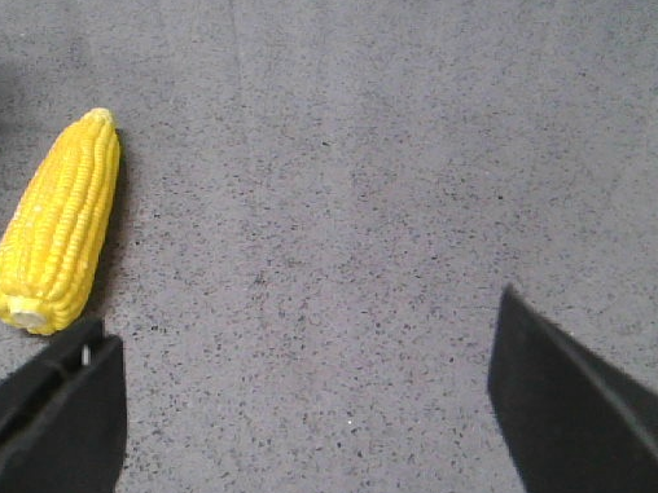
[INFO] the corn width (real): 1.9 in
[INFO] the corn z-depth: 12.6 in
